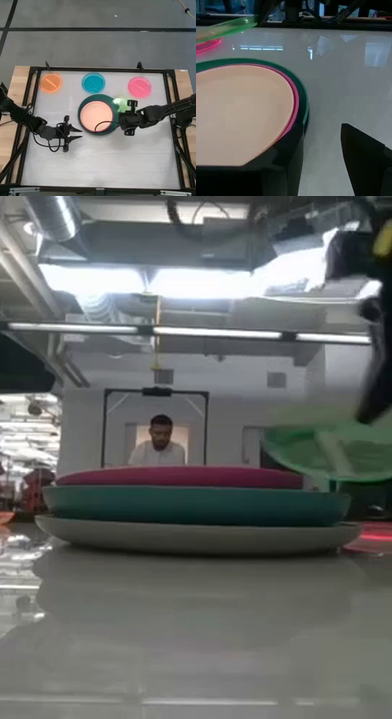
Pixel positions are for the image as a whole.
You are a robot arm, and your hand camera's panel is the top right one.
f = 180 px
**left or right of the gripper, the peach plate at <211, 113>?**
left

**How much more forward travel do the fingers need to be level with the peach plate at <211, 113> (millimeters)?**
125

